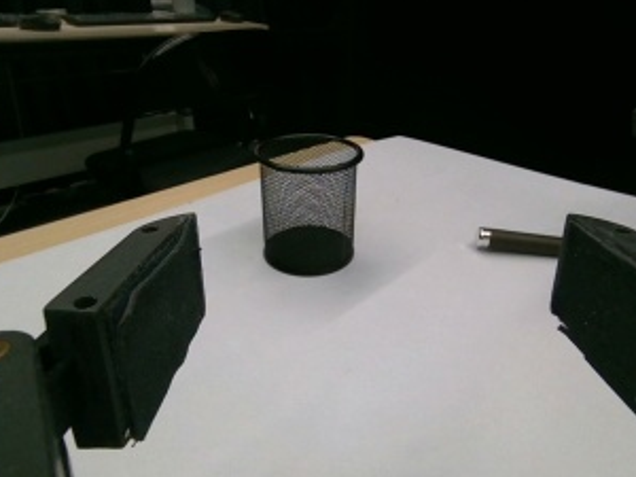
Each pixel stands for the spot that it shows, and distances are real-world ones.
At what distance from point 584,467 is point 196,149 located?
1.264 meters

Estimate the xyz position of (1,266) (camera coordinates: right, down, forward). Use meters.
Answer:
(-0.272, 0.024, 0.414)

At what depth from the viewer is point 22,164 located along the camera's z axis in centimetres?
153.2

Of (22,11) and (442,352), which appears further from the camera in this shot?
(22,11)

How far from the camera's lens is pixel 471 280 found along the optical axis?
1.283ft

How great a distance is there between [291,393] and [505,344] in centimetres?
15.5

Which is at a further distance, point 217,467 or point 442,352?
point 442,352

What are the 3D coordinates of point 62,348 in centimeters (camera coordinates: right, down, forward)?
(-3.8, 1.7, 7.2)

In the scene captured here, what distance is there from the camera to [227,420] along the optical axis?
0.879 ft

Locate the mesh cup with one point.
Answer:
(310, 204)

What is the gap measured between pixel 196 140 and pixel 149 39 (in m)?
0.344

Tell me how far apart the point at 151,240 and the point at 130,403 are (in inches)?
1.19

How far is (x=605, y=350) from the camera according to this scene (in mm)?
89

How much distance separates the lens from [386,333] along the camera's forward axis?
1.089ft

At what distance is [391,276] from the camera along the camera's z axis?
0.398m

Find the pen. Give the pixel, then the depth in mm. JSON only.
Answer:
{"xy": [520, 240], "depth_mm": 423}

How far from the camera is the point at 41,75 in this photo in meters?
1.601

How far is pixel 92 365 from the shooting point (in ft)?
0.234

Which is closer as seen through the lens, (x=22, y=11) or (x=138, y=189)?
(x=138, y=189)
